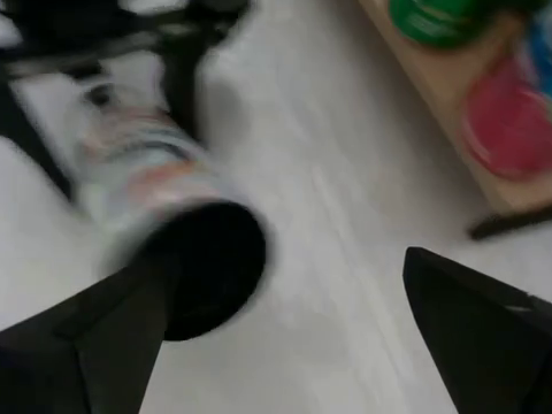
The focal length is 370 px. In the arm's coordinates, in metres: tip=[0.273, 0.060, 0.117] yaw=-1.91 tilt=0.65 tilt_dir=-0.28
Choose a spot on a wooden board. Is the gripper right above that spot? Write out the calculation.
Wooden board: at (444, 73)
Spot straight below the gripper: (282, 296)
Gap right in the image ≈ 0.097 m
Gap up in the image ≈ 0.125 m
Image right, in the arm's axes = (cos(yaw), sin(yaw)) = (cos(-1.91), sin(-1.91)) = (-0.333, -0.943)
Image up, in the arm's axes = (-sin(yaw), cos(yaw)) = (0.943, -0.333)
Move = gap right · image right + gap up · image up = 0.097 · (-0.333, -0.943) + 0.125 · (0.943, -0.333) = (0.086, -0.133) m
Goal = tip + move = (0.273, 0.060) + (0.086, -0.133) = (0.359, -0.073) m
Length of the move = √(0.086² + (-0.133)²) = 0.158 m
Lined up (within 0.02 m)? 0.158 ≥ 0.02, so no
